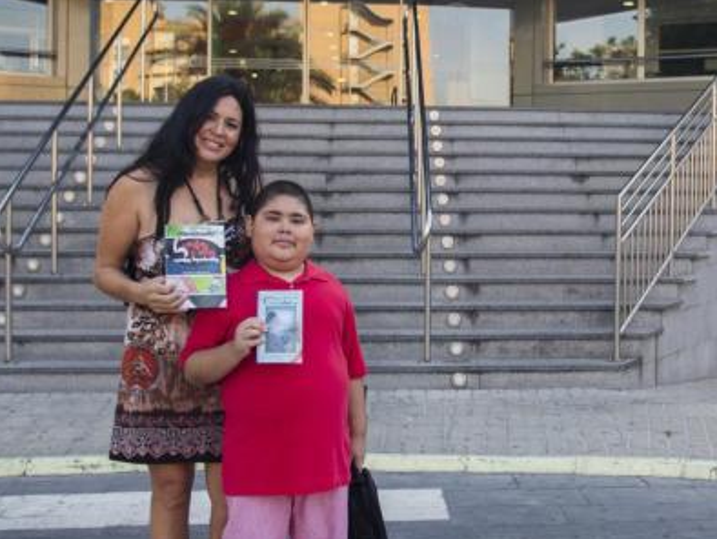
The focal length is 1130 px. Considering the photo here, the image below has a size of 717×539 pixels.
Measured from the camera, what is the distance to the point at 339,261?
34.9ft

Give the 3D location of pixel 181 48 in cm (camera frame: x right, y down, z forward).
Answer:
(-293, -369, 1902)

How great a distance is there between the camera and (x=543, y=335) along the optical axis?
374 inches

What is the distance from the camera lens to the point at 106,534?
583cm

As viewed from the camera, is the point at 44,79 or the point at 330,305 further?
the point at 44,79

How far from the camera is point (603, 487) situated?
661 centimetres

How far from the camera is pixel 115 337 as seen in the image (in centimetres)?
957

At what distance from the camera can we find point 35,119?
45.3 feet

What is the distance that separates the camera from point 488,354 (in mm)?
9490

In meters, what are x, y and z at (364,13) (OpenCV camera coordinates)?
(0.11, -4.33, 18.96)

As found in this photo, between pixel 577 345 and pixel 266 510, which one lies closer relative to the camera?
pixel 266 510

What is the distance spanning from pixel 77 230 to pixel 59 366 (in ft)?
7.70

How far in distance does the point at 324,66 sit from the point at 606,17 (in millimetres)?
4774

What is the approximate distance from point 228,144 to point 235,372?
0.82 metres

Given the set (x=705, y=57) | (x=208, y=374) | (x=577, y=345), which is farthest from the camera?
(x=705, y=57)

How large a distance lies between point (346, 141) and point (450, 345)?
183 inches

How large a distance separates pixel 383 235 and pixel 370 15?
872 cm

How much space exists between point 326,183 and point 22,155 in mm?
3392

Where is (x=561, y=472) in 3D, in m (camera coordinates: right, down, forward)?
(1.26, 1.26, 6.95)

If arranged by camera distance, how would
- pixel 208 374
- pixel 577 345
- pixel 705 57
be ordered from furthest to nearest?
pixel 705 57
pixel 577 345
pixel 208 374

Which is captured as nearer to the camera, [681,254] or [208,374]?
[208,374]

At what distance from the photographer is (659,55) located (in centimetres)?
1716

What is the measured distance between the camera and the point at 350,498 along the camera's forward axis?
13.1 feet
